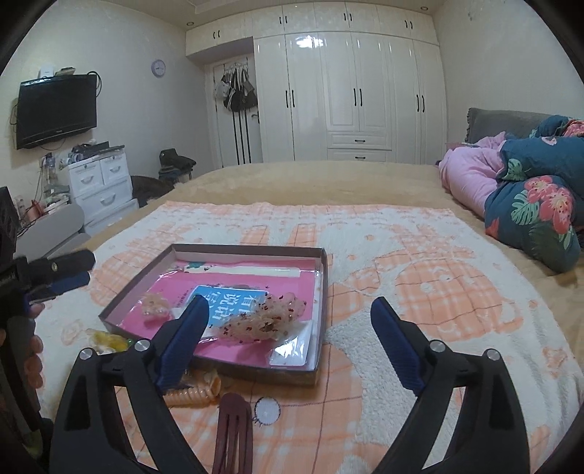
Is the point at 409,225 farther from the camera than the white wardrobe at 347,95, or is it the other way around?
The white wardrobe at 347,95.

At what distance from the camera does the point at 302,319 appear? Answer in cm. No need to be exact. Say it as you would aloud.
Twenty-eight centimetres.

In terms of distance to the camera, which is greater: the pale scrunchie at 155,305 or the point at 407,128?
The point at 407,128.

